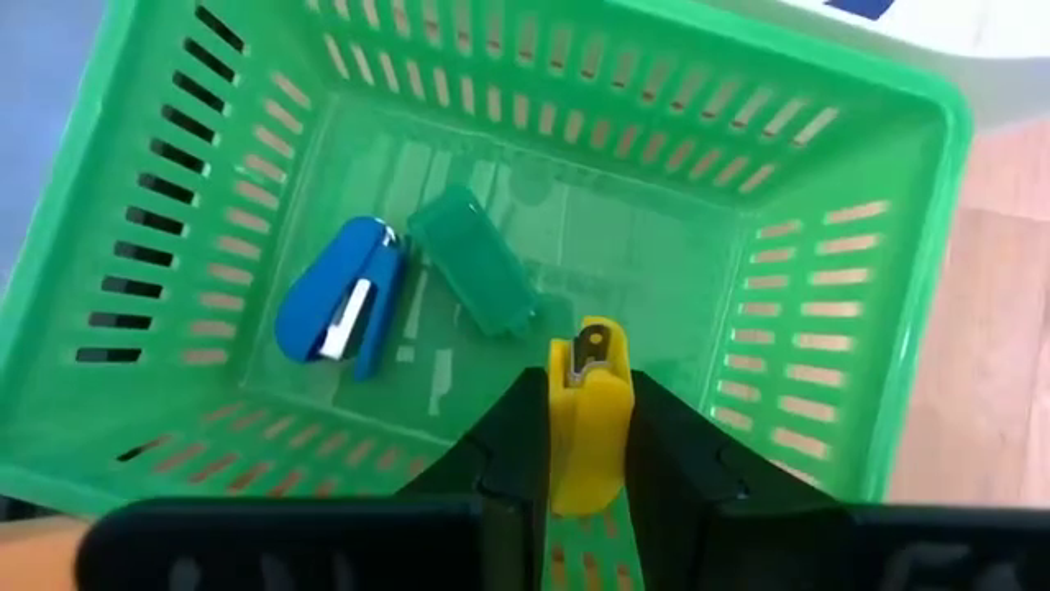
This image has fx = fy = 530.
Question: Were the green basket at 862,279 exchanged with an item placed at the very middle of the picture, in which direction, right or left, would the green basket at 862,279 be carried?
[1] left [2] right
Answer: 1

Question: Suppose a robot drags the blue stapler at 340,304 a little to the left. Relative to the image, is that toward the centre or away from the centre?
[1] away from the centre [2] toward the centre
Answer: 1

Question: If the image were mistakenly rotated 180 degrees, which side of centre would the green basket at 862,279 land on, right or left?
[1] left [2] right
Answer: 1

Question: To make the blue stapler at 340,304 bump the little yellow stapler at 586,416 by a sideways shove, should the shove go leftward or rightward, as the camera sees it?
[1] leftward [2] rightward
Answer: 2

